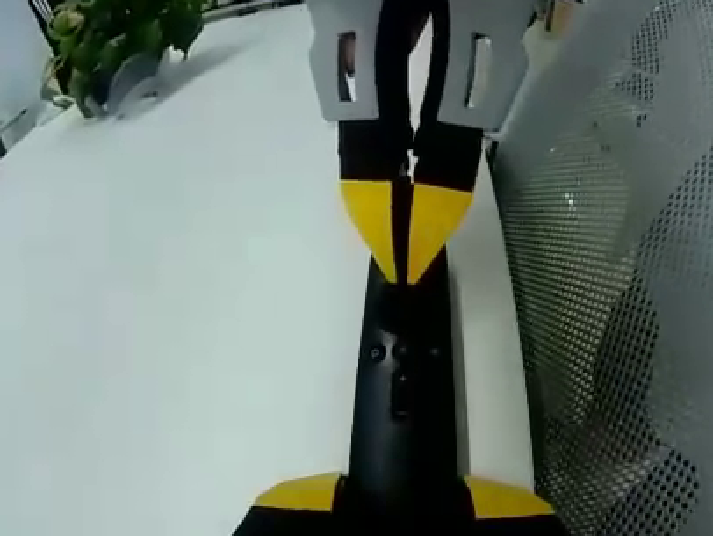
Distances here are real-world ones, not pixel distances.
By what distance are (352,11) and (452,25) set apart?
0.116 feet

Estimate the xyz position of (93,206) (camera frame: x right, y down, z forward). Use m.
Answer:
(-0.252, -0.062, 0.285)

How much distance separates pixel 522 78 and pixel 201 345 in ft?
0.585

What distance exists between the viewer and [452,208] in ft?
0.423

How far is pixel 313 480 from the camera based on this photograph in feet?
0.314

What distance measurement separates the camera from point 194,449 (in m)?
0.134

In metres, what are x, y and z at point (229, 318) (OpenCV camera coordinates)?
(-0.065, 0.025, 0.180)

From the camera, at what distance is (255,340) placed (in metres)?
0.170

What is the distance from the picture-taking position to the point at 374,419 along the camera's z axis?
12.6 cm

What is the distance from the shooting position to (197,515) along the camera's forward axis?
0.114 m

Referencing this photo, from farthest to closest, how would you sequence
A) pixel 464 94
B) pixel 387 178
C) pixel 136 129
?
pixel 136 129 > pixel 387 178 > pixel 464 94

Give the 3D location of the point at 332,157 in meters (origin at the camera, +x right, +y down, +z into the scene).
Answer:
(-0.019, -0.084, 0.275)

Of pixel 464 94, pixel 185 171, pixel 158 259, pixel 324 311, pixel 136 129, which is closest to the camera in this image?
pixel 464 94

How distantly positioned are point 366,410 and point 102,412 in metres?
0.139

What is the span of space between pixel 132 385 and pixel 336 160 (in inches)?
7.99

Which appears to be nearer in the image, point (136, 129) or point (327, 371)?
point (327, 371)

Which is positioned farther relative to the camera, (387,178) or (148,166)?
(148,166)

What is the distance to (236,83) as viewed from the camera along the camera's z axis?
1.499ft

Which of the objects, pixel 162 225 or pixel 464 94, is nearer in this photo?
pixel 464 94

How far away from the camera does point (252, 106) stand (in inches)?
14.86

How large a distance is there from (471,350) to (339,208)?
0.122 m

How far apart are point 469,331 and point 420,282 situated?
32mm

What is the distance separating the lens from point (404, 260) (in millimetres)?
154
